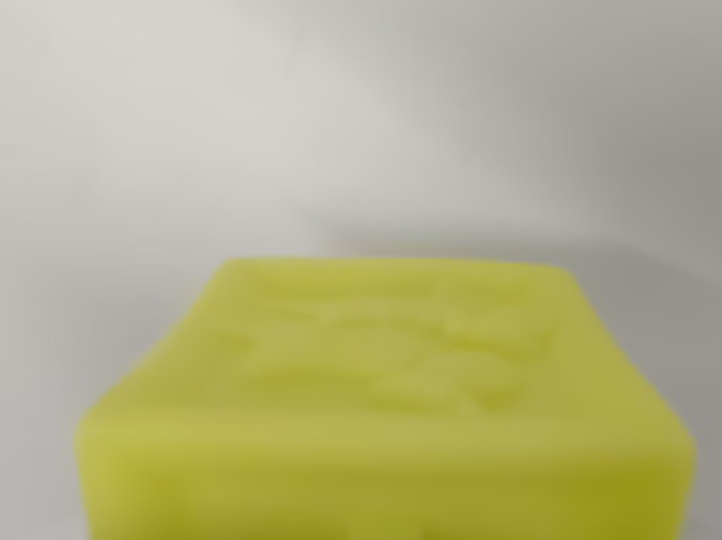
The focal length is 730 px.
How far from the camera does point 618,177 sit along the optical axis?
0.448 feet

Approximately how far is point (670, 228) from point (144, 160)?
10.1 cm

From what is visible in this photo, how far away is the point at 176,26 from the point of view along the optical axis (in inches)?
5.25

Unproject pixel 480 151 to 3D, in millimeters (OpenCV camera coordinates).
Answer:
(22, -22, 137)

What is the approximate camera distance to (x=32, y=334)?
0.501ft

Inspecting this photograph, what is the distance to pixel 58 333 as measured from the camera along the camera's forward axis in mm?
152

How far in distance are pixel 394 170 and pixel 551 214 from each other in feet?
0.102

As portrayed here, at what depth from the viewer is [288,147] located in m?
0.138

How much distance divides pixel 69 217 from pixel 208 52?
0.042m

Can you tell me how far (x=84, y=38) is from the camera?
135mm

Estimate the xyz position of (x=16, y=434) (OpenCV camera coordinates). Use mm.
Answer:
(-72, 35, 160)

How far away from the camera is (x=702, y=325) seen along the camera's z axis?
144mm

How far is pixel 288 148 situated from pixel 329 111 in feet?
0.034

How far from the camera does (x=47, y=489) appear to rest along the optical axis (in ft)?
0.536

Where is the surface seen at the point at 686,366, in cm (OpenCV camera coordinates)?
(6.6, 2.0, 14.7)

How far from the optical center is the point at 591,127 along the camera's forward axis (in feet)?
0.440

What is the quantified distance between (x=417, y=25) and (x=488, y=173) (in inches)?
1.17

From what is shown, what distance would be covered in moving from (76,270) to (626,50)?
112 millimetres
